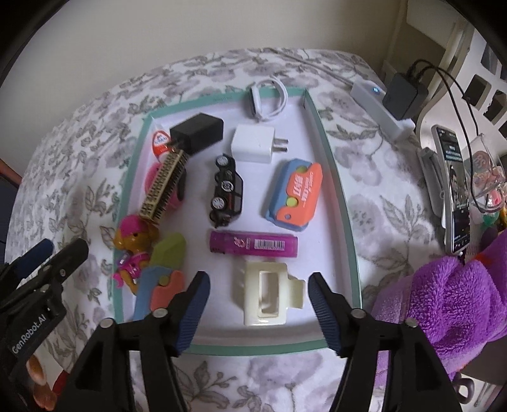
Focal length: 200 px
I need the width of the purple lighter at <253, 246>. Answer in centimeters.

2.1 centimeters

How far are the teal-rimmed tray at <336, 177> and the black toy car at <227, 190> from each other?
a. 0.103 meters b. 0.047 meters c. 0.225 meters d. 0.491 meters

a

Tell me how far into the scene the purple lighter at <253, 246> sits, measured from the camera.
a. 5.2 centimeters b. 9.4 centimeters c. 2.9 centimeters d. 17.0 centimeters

d

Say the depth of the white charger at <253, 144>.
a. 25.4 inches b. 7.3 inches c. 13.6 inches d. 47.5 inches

b

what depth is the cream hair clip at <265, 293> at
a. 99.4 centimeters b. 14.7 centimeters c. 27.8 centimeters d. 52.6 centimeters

b

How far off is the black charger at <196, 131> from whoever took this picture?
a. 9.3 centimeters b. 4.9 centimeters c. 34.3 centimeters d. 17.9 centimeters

d

